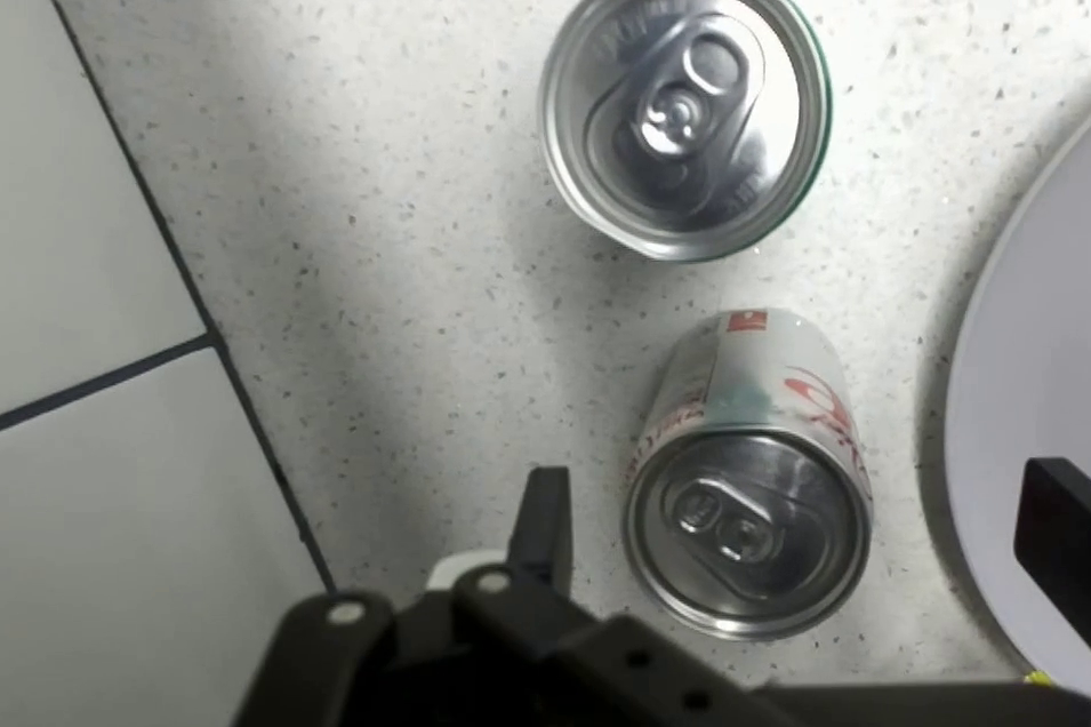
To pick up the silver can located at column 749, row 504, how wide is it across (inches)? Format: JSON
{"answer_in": 2.0}
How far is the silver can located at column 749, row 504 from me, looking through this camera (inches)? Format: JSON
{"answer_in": 7.1}
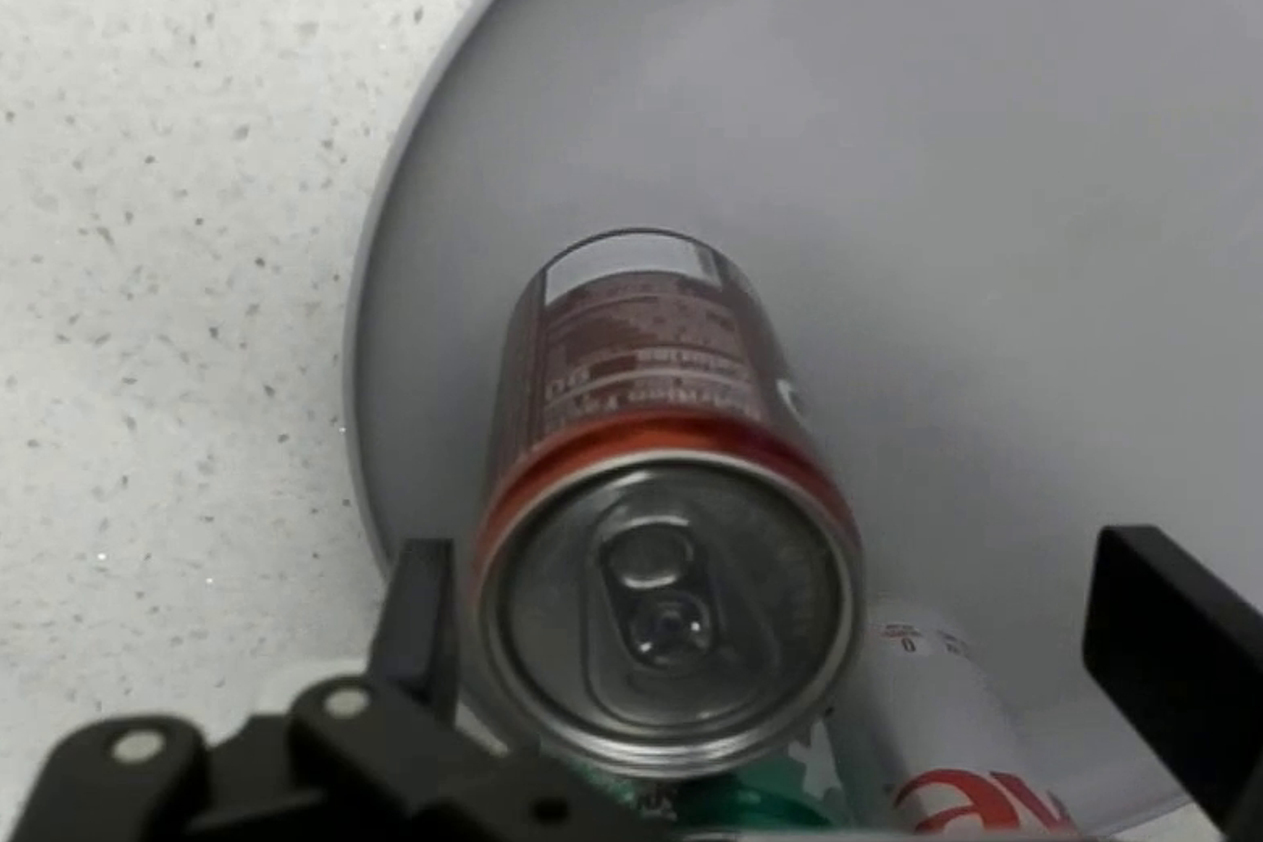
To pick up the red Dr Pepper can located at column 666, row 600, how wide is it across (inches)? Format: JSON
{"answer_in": 2.0}
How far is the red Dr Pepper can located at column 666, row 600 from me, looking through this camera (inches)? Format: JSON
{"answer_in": 6.5}
